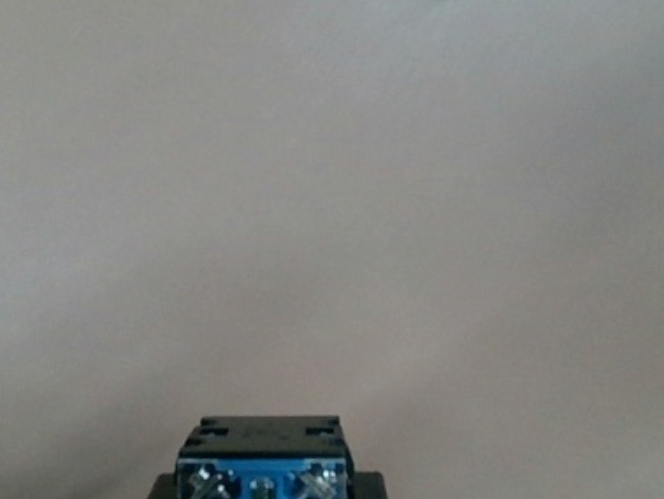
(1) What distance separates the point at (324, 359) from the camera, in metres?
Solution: 0.468
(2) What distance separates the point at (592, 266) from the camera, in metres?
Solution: 0.465
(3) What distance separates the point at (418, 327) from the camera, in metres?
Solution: 0.467
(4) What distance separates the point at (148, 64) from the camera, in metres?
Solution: 0.429
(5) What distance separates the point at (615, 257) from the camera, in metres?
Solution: 0.464
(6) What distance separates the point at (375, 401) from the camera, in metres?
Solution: 0.475
